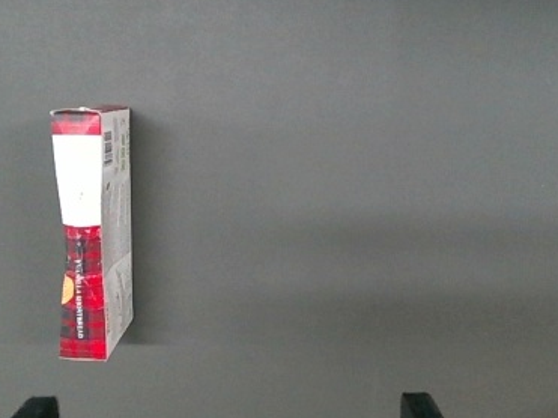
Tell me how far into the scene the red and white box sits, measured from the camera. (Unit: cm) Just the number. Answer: 43.0
